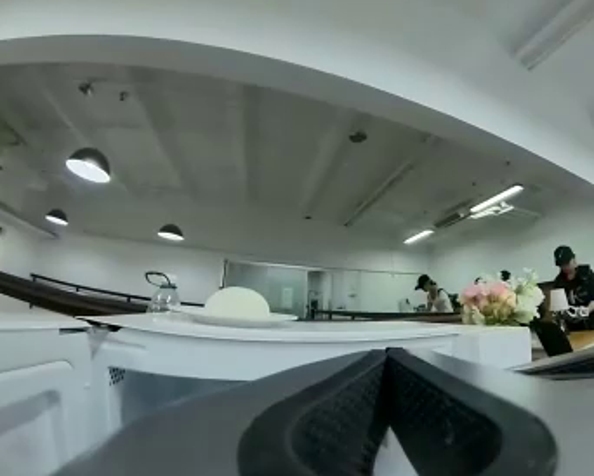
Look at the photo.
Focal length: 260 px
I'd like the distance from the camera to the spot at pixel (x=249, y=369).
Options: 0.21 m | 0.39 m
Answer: 0.21 m
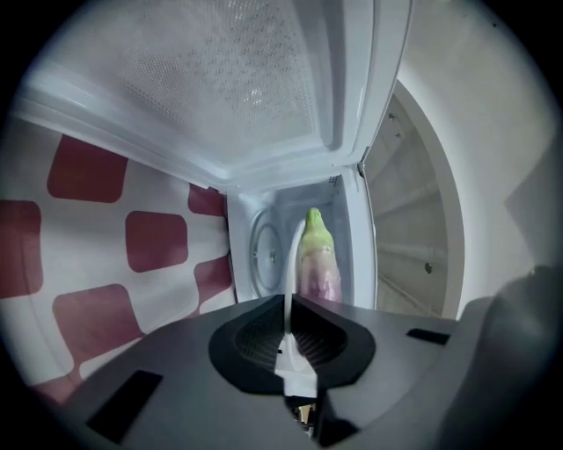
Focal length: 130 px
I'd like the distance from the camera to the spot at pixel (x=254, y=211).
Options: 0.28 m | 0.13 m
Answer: 0.28 m
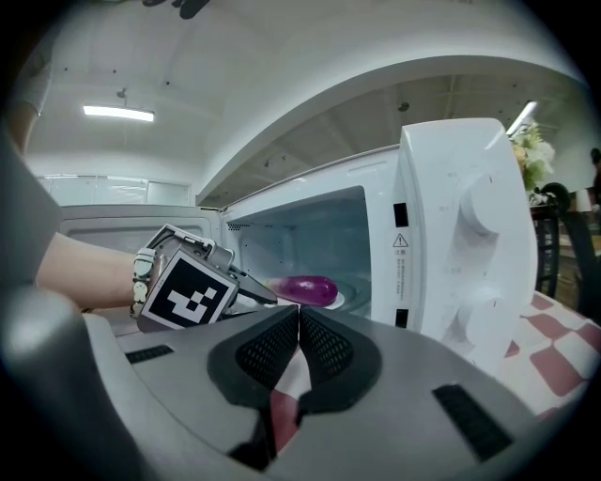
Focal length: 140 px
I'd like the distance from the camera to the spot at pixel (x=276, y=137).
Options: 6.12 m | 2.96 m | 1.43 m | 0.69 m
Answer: 1.43 m
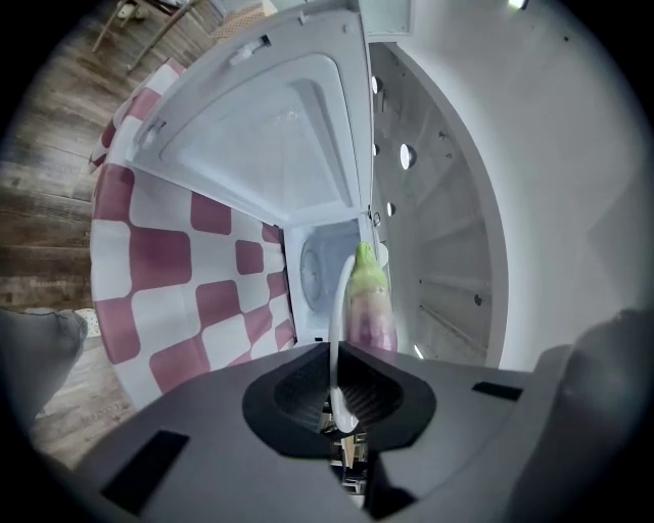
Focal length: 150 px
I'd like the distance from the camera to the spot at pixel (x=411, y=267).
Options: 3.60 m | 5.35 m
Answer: 5.35 m
